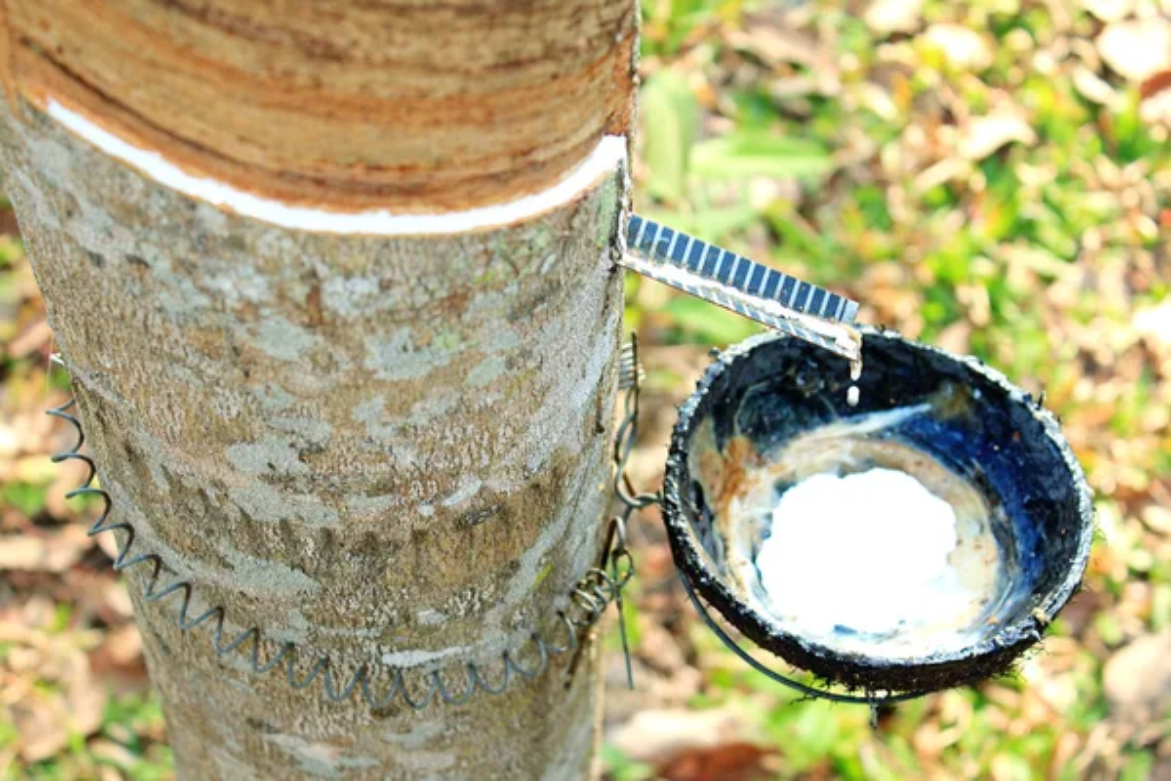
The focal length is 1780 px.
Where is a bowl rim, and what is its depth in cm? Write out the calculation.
Location: (859, 662)
Edges: (664, 498), (1058, 608)
Size in pixels = √((1058 - 664)² + (608 - 498)²) = 409 px
True size ≈ 11.5 cm
Depth = focal length × true size / size in pixels = 1780 × 11.5 / 409 = 50.0 cm
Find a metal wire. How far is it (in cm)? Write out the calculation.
Location: (369, 678)
Edges: (118, 567), (621, 619)
Size in pixels = √((621 - 118)² + (619 - 567)²) = 506 px
True size ≈ 14.6 cm
Depth = focal length × true size / size in pixels = 1780 × 14.6 / 506 = 51.4 cm
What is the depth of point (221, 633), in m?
0.484
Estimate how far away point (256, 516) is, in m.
0.444
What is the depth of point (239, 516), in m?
0.446
